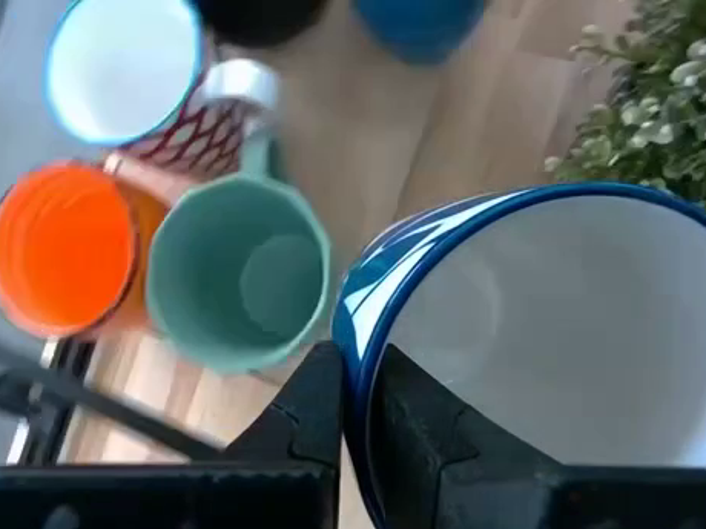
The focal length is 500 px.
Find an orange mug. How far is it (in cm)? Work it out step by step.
Position in the image: (82, 213)
Edges: (51, 336), (101, 170)
Span in the image = sqrt((101 - 51)**2 + (336 - 170)**2) = 173 px
Real span ~ 8.2 cm
Depth = focal length * real span / span in the image = 500 * 8.2 / 173 = 23.7 cm
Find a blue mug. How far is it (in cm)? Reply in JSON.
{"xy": [576, 299], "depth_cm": 12.3}
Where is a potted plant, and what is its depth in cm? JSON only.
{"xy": [691, 135], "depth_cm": 16.0}
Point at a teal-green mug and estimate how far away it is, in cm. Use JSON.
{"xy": [238, 296], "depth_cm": 30.7}
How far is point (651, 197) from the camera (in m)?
0.094
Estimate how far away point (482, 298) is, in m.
0.132
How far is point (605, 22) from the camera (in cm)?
32.6
